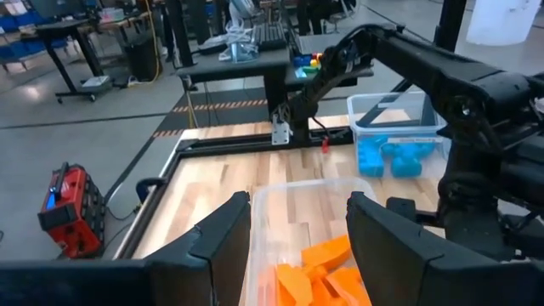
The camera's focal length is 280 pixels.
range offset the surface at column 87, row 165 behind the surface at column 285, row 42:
1.3 meters.
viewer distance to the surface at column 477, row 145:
0.3 meters.
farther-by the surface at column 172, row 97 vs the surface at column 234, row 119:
0.8 meters.
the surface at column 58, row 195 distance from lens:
1.5 meters.
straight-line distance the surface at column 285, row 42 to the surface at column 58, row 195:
1.5 meters.
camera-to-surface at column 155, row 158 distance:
2.5 meters.
